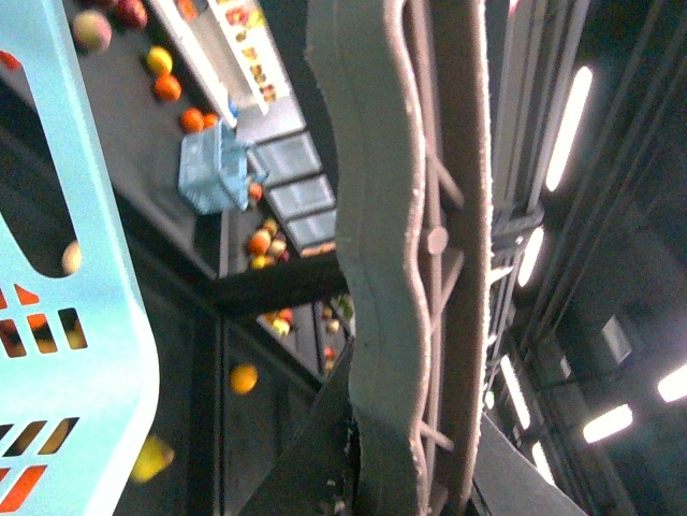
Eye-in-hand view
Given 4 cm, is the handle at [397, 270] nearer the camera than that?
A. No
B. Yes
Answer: A.
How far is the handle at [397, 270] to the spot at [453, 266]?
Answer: 0.9 cm
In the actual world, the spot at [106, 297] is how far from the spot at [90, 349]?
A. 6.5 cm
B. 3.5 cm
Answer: B.
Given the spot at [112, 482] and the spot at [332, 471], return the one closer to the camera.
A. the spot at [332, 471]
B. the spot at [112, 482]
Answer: A.
